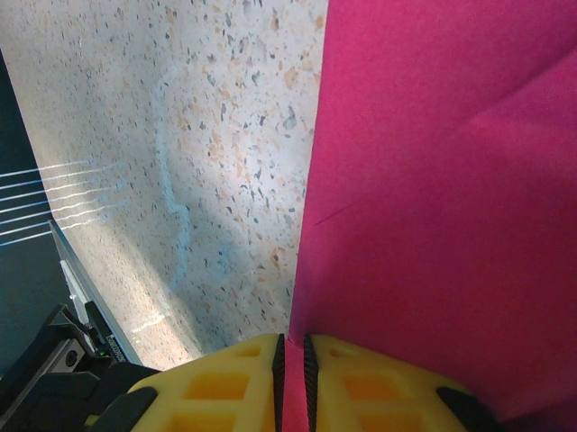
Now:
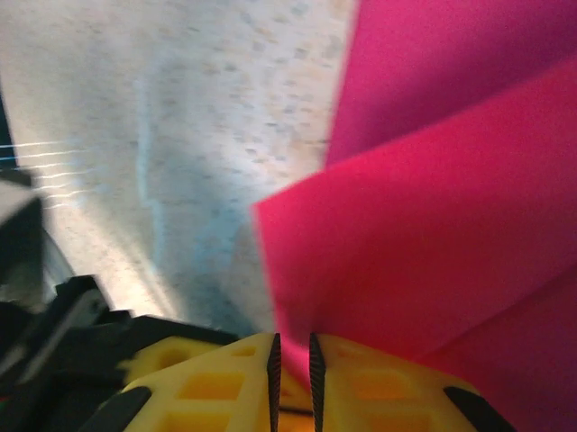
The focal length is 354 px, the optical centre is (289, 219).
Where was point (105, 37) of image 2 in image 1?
[95, 82]
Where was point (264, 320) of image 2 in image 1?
hidden
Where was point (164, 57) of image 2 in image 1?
[145, 107]
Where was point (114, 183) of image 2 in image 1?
[119, 218]
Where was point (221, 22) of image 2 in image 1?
[188, 80]
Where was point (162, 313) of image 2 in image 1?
[173, 344]
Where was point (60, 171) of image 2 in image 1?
[76, 199]
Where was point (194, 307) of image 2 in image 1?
[198, 344]
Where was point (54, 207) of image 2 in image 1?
[76, 231]
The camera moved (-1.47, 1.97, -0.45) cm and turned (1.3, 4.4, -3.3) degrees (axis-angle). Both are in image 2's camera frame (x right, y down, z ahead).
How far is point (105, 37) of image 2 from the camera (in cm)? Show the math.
Match in image 1: (95, 82)
Lens distortion: small
With the camera's turn undone = (95, 82) rotated by (-1.3, -4.4, 3.3) degrees = (69, 73)
Disparity in x = 69 - 105 = -36 px
Pixels from centre = 69 - 289 = -220 px
Depth = (focal length × move right - pixels from centre × move ahead) / disparity = (354 × (-1.47) - (-220) × (-0.45)) / (-36) = (-520.38 - 99) / (-36) = -619.38 / (-36) = 17.2 cm
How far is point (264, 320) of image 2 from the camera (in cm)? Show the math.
Match in image 1: hidden, so can't triangulate
Depth ≈ 13.1 cm
